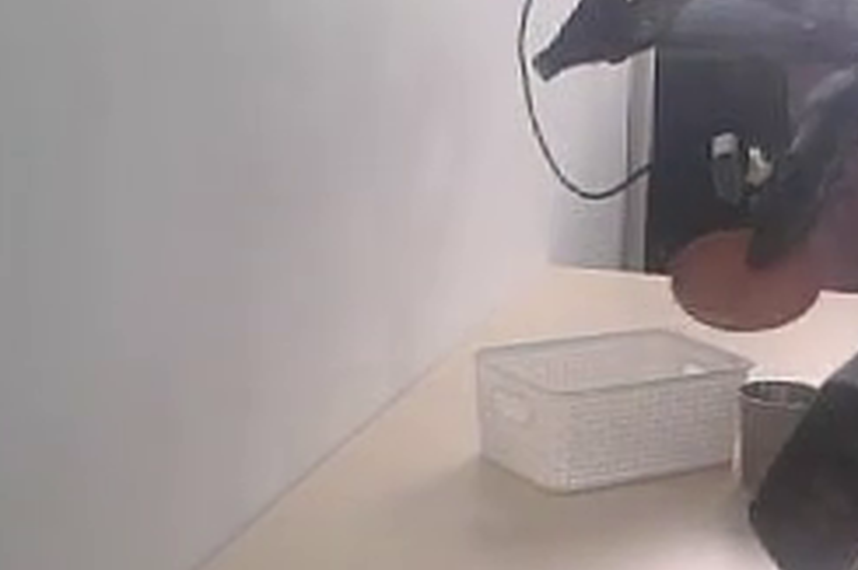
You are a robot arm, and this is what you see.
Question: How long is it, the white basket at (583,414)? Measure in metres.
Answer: It comes to about 0.185 m.

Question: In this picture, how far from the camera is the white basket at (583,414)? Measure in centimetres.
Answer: Looks like 119.9 cm.

